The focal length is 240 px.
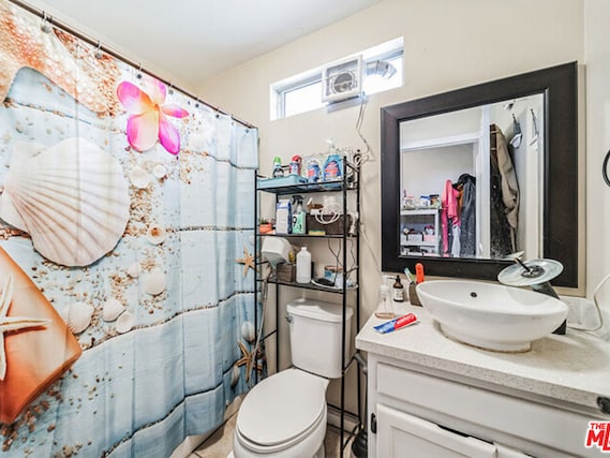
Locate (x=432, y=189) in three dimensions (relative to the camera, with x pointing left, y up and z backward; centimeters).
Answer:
(-65, 20, -127)

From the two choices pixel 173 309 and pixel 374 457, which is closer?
pixel 374 457

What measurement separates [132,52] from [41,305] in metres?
1.85

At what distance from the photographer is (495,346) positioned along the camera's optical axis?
0.81 meters

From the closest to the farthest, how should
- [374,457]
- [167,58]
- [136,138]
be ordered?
1. [374,457]
2. [136,138]
3. [167,58]

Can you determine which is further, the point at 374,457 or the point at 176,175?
the point at 176,175

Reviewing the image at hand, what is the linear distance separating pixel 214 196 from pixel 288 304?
32.0 inches

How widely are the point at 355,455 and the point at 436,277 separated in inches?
39.8

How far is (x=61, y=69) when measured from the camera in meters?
0.85

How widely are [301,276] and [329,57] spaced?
1377 millimetres

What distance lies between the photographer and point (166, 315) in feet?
3.85

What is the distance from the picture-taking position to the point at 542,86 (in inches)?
41.9

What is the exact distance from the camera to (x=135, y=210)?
1.07 meters

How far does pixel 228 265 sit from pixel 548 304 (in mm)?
1482

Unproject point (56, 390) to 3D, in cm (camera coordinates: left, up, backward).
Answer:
(91, -59, -84)

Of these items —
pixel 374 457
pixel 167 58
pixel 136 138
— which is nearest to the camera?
pixel 374 457

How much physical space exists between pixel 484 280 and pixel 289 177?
109 cm

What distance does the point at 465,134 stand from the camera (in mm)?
1228

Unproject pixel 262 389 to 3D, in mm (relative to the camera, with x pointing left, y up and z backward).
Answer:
(222, -809, -1206)

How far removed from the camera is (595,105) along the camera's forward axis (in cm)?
97

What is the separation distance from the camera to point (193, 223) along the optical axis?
1307 mm

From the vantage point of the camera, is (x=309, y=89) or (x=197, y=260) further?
(x=309, y=89)

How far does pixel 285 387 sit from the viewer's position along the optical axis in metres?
1.23
